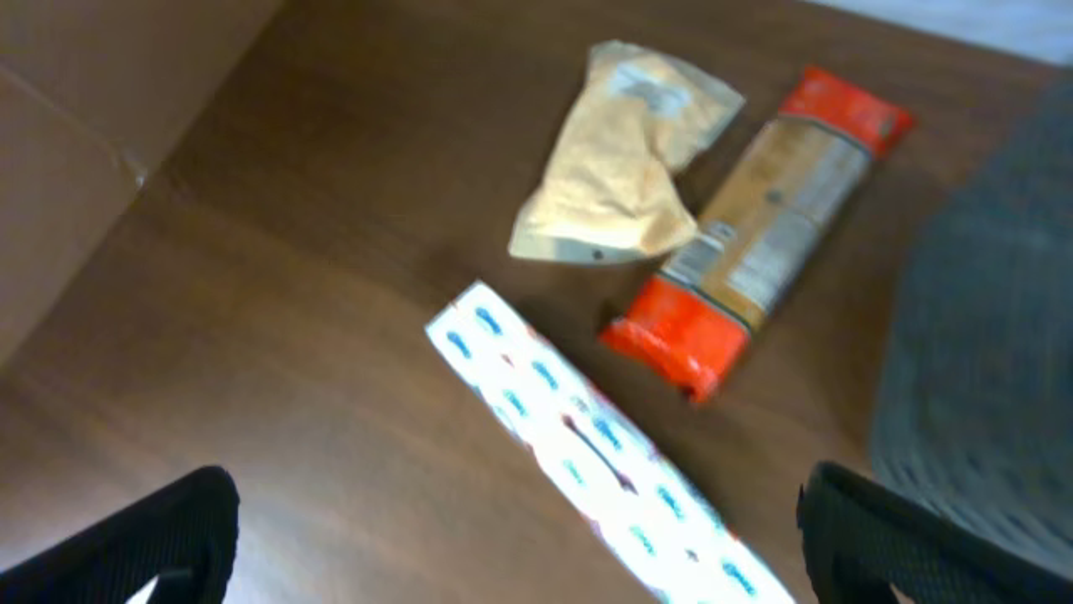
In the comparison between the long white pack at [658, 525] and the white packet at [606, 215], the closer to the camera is the long white pack.
